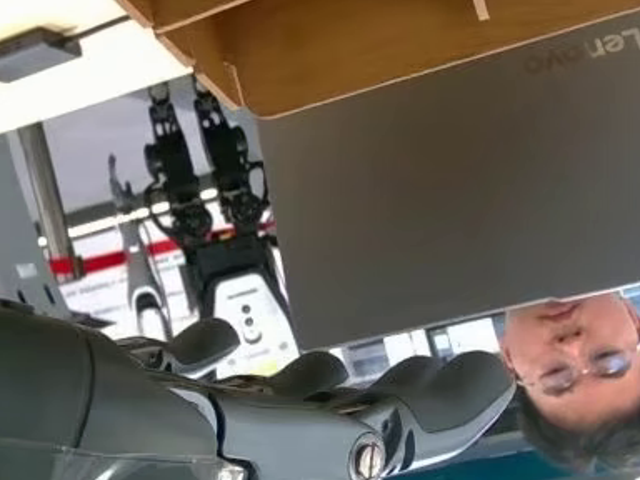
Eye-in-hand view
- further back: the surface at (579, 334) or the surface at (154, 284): The surface at (154, 284).
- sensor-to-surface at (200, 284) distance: 241.8 cm.
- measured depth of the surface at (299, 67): 27.9 cm.
